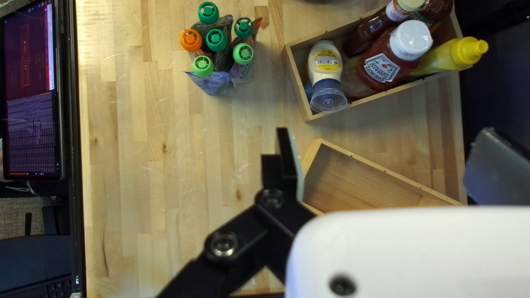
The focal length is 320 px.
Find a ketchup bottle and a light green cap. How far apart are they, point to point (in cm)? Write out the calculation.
Ketchup bottle: pixel (390, 61), depth ≈ 49.5 cm
Light green cap: pixel (202, 65), depth ≈ 48.8 cm
Offset in the image plane ≈ 28.8 cm
Depth offset = 49.5 - 48.8 = 0.7 cm
Straight-line distance = √(offset in the image plane² + depth offset²) = √(28.8² + 0.7²) = 28.8 cm
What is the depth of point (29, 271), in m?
0.807
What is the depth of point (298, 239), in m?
0.077
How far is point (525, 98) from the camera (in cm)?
69.0
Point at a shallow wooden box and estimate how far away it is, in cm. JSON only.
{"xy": [296, 49], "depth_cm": 60.7}
